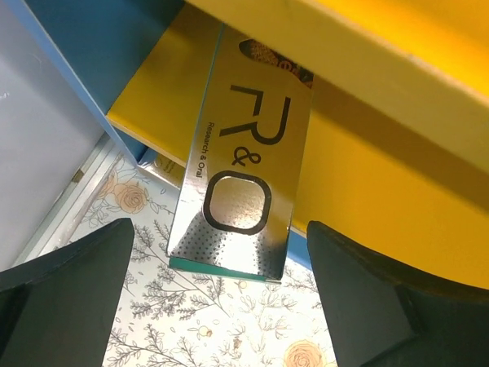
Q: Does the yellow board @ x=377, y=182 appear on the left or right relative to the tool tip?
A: right
